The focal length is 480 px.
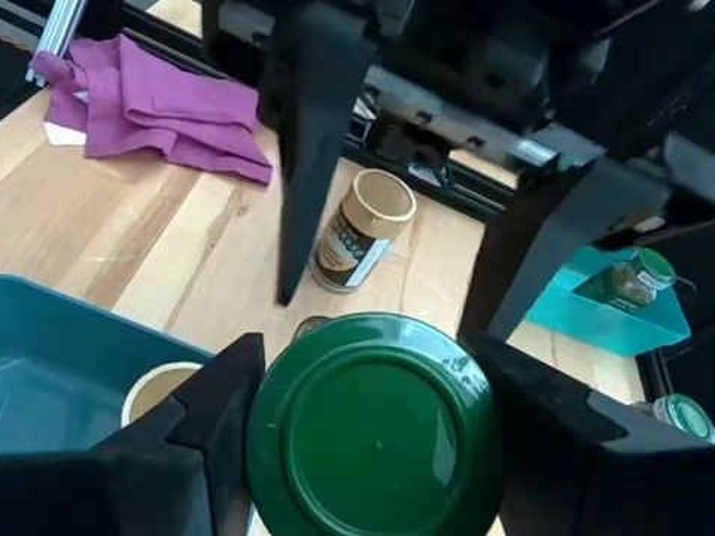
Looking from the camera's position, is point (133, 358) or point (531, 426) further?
point (133, 358)

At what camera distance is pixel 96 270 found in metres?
0.372

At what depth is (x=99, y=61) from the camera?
0.477m

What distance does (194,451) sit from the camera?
6.1 centimetres

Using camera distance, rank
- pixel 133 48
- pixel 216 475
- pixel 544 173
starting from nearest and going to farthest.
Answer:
pixel 216 475 → pixel 544 173 → pixel 133 48

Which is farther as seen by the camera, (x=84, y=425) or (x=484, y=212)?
(x=484, y=212)

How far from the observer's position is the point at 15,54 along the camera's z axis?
4.636 ft

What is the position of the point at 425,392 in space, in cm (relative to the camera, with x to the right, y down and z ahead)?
(1.1, 2.1, 8.4)

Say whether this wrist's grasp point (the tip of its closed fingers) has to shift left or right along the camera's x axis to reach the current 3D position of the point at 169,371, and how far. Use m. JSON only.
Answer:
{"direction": "left", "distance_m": 0.096}

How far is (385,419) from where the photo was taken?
0.082 meters

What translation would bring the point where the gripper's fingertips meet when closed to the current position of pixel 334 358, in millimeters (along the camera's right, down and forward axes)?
(-5, -4, -26)

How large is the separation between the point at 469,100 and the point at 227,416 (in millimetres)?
132

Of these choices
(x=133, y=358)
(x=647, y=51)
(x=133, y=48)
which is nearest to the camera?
(x=133, y=358)

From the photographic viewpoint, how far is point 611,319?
0.533 m

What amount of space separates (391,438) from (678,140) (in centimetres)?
14.1

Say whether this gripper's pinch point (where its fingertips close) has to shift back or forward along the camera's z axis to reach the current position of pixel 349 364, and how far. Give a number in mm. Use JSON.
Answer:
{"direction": "back", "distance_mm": 26}

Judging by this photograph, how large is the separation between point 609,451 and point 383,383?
3.4 centimetres

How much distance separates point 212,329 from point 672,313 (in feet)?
1.651

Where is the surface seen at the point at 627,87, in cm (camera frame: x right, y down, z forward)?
(61.3, -41.3, 115.4)

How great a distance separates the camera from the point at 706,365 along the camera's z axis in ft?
5.024

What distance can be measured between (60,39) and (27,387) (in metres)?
0.368

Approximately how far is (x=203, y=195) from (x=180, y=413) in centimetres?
43.1

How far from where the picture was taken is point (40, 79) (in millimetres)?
460

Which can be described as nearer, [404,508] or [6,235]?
[404,508]

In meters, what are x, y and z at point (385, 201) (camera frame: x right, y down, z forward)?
(0.023, -0.058, 0.425)

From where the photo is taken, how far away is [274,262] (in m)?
0.456

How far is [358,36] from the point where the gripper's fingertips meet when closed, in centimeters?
8.8
